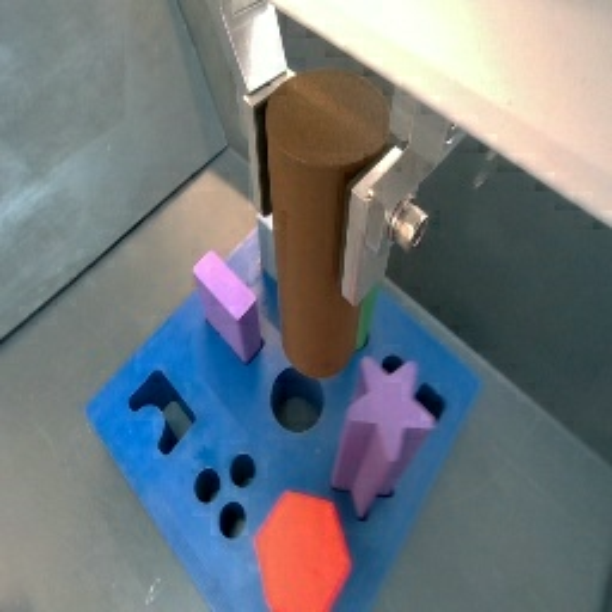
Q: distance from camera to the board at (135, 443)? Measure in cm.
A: 28.0
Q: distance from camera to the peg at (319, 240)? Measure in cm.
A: 12.6
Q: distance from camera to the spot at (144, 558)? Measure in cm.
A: 29.3
